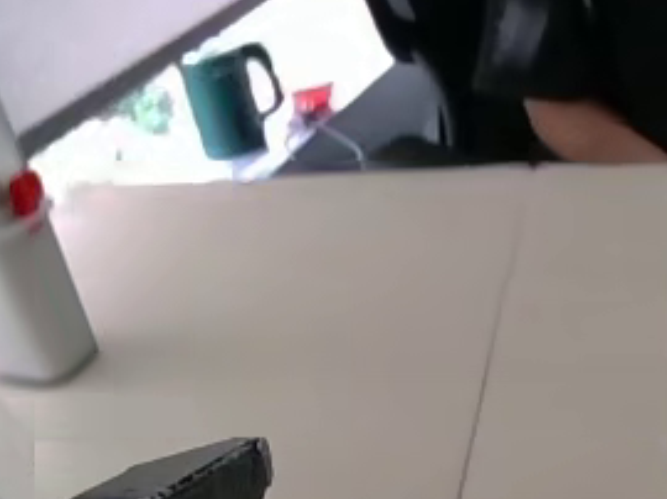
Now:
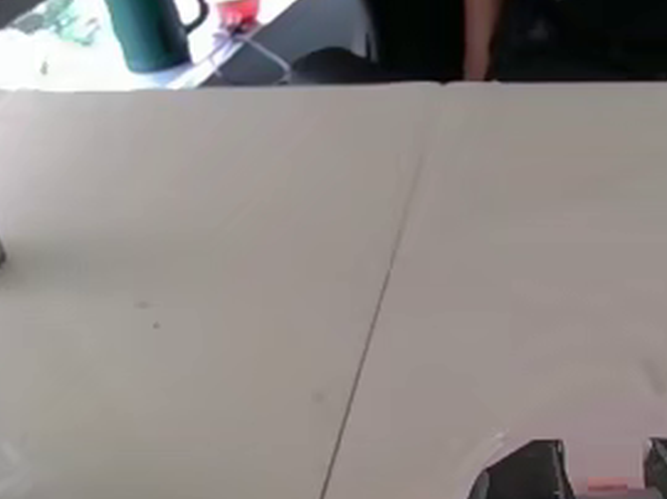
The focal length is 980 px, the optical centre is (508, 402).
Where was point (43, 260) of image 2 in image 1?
[134, 353]
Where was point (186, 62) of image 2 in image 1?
[261, 148]
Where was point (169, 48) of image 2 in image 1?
[245, 134]
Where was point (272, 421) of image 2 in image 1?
out of view
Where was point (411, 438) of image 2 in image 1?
out of view
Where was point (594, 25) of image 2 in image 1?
out of view
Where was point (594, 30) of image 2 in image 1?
out of view
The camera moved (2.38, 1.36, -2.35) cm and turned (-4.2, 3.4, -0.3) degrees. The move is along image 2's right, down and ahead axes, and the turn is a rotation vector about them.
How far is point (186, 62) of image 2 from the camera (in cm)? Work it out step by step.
Match in image 1: (261, 148)
Lens distortion: small
Corrected for the turn = (261, 148) rotated by (4.2, -3.4, 0.3) degrees = (193, 63)
Parallax in x = 193 − 186 = 7 px, too small to triangulate
Depth ≈ 150.8 cm
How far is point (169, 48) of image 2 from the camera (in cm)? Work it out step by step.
Match in image 1: (245, 134)
Lens distortion: small
Corrected for the turn = (245, 134) rotated by (4.2, -3.4, 0.3) degrees = (176, 48)
Parallax in x = 176 − 169 = 7 px, too small to triangulate
Depth ≈ 147.9 cm
